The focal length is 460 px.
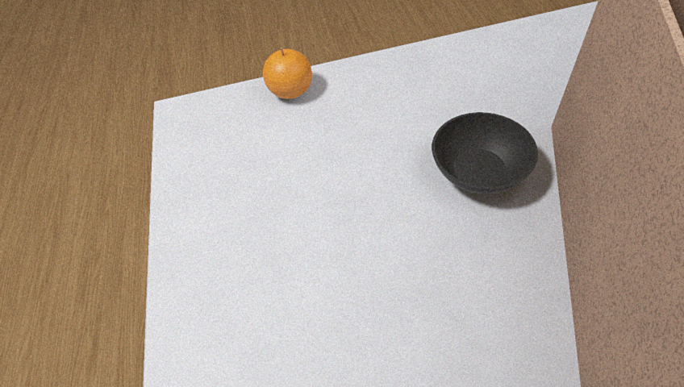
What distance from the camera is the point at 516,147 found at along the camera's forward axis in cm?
48.7

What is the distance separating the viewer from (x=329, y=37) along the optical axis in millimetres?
1786

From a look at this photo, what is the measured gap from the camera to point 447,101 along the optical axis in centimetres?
56.5

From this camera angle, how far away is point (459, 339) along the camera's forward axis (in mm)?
392

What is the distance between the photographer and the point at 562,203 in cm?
45.2

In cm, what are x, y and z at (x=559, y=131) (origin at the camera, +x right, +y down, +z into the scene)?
(23.1, -6.6, 48.7)

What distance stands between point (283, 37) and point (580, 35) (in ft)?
4.542

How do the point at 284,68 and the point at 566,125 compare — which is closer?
the point at 566,125

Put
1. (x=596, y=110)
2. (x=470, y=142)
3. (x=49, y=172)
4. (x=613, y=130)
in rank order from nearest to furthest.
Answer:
(x=613, y=130), (x=596, y=110), (x=470, y=142), (x=49, y=172)

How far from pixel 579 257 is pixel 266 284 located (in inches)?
11.07

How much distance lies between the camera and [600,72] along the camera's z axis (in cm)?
37.8

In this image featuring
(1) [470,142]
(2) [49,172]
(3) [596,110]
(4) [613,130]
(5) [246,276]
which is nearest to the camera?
(4) [613,130]

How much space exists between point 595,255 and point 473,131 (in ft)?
0.652

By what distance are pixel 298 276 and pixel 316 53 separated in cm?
142.8

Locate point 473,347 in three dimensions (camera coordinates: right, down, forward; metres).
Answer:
(0.111, 0.130, 0.387)

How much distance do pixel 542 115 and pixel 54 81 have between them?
189.1 centimetres

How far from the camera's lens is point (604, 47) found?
374 mm

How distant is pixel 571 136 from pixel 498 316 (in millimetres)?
188

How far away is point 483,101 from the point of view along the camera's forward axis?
1.829 ft

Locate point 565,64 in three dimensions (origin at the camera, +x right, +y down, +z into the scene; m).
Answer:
(0.285, -0.165, 0.583)

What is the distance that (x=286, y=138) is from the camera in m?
0.555

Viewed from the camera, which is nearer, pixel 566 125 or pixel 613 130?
pixel 613 130
